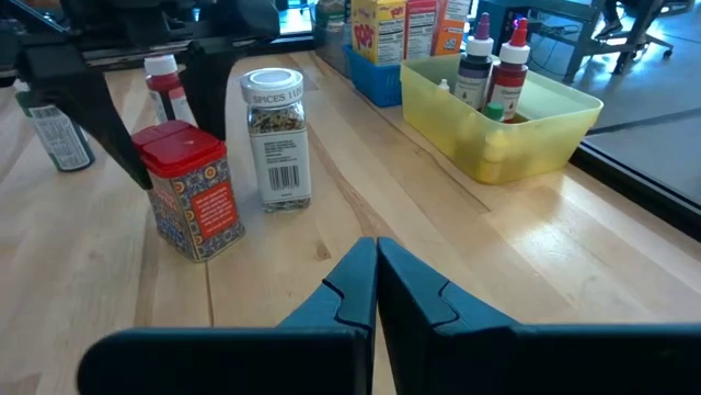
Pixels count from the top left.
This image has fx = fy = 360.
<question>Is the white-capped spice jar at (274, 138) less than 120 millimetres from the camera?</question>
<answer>No.</answer>
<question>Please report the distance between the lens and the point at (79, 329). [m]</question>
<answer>I'd estimate 0.214 metres.</answer>
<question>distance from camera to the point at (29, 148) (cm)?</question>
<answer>38.5 centimetres from the camera.</answer>
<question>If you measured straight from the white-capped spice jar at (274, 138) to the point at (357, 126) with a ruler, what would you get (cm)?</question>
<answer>About 18.6 centimetres apart.</answer>
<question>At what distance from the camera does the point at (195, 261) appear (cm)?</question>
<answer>25.3 centimetres or so.</answer>
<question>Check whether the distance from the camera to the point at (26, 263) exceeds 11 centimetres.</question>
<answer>Yes.</answer>
